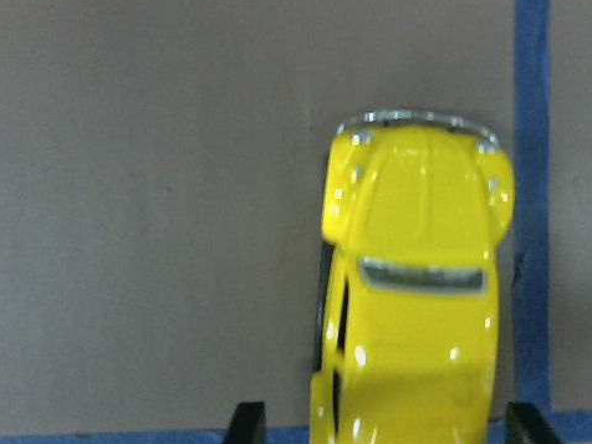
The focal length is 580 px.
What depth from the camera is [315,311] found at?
17.5cm

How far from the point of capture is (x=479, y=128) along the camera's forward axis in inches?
6.43

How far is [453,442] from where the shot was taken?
143mm

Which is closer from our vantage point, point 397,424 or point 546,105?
point 397,424

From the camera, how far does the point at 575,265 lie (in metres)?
0.170

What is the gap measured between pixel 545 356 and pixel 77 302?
0.143 m

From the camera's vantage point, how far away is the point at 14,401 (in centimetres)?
18.1

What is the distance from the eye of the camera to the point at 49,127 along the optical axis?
174mm

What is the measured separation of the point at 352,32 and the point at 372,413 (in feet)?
0.349

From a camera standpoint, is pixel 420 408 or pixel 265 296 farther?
pixel 265 296

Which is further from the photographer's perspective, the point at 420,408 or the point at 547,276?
the point at 547,276

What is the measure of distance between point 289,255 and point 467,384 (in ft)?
0.207

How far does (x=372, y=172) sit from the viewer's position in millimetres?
150

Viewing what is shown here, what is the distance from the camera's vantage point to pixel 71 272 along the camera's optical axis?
17.7cm

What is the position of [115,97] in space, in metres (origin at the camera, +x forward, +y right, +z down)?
(0.172, -0.053, -0.036)

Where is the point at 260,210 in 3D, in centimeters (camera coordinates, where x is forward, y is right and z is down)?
(17.3, -1.0, -0.3)

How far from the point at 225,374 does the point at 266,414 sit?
0.018m

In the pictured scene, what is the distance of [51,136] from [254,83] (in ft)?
0.201

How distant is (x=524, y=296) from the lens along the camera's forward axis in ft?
0.561

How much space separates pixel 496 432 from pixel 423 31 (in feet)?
0.408

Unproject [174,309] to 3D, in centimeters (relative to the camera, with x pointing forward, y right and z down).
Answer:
(17.7, -3.6, 2.6)
